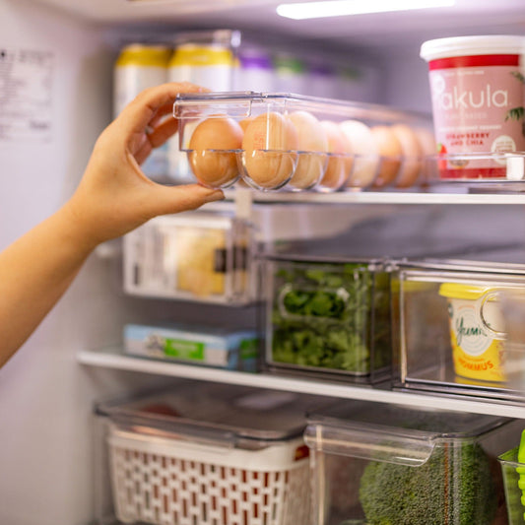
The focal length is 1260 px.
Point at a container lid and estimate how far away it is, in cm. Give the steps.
Pixel: (217, 414)
Edge pixels: (97, 412), (323, 404)
Apparent size = sqrt((323 - 97)^2 + (412 - 404)^2) = 226 px
Physical size ≈ 22.0 cm
Distance from the camera = focal length * physical size / apparent size = 1260 * 22.0 / 226 = 122.7 cm
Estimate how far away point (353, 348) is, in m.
1.091
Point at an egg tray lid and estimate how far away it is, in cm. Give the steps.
Pixel: (284, 105)
Edge pixels: (175, 101), (429, 117)
Apparent size = sqrt((429 - 175)^2 + (117 - 101)^2) = 255 px
Physical size ≈ 20.7 cm
Distance from the camera = focal length * physical size / apparent size = 1260 * 20.7 / 255 = 102.3 cm
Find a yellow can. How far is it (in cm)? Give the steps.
Pixel: (134, 82)
Edge pixels: (136, 43), (154, 179)
Apparent size = sqrt((154 - 136)^2 + (179 - 43)^2) = 137 px
Physical size ≈ 13.0 cm
Distance from the camera = focal length * physical size / apparent size = 1260 * 13.0 / 137 = 119.6 cm
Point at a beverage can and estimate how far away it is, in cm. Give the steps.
Pixel: (204, 76)
Edge pixels: (173, 179), (209, 44)
Apparent size = sqrt((209 - 173)^2 + (179 - 44)^2) = 140 px
Physical size ≈ 12.9 cm
Distance from the camera = focal length * physical size / apparent size = 1260 * 12.9 / 140 = 116.1 cm
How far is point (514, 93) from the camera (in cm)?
101.4
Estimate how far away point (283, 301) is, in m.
1.132
